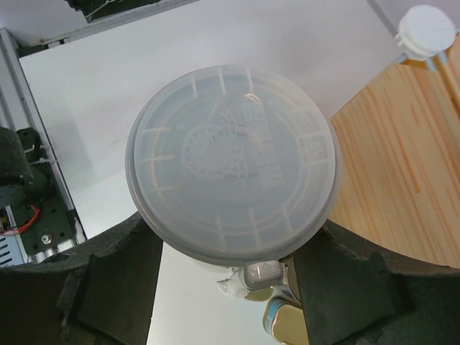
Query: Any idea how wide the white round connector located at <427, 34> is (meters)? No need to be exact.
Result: 0.04 meters
